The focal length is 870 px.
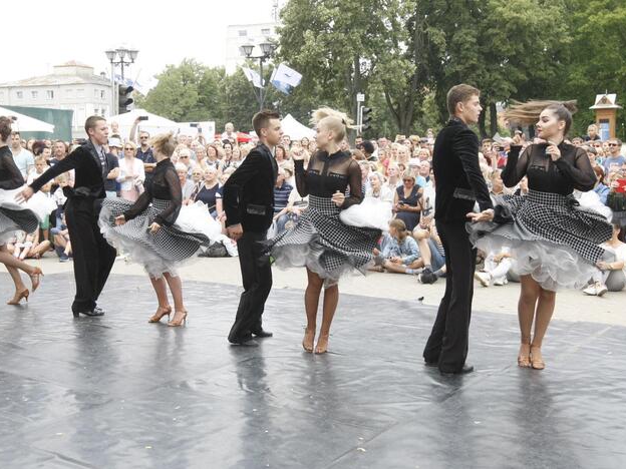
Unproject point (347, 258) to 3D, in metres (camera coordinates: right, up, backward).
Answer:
(0.26, -0.18, -6.51)

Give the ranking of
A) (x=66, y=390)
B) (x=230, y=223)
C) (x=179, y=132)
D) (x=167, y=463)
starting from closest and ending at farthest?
(x=167, y=463) → (x=66, y=390) → (x=230, y=223) → (x=179, y=132)

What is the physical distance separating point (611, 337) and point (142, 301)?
4.83 m

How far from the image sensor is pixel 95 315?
853 cm

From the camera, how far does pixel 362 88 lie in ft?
151

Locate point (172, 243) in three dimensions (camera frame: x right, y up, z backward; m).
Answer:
(-1.27, -0.08, -7.80)

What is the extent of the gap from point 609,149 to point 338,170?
9424mm

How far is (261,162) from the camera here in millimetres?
6854

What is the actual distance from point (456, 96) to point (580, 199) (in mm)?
1313

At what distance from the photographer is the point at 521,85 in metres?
46.7

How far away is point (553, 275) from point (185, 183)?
10.0 metres

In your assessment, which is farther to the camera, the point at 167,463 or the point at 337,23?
the point at 337,23

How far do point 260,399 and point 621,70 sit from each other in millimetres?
40733

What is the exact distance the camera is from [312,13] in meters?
45.2

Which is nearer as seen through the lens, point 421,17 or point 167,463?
point 167,463

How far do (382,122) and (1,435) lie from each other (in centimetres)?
6692

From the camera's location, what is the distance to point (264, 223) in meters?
7.03

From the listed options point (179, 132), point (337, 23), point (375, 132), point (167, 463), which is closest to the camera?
point (167, 463)

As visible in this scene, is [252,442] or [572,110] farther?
[572,110]

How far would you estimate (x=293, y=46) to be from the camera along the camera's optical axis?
153 ft

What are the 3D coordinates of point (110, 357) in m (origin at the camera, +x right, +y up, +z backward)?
(-1.58, -0.96, -6.76)

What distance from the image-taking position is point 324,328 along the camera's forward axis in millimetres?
6873

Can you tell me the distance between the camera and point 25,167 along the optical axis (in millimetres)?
15329
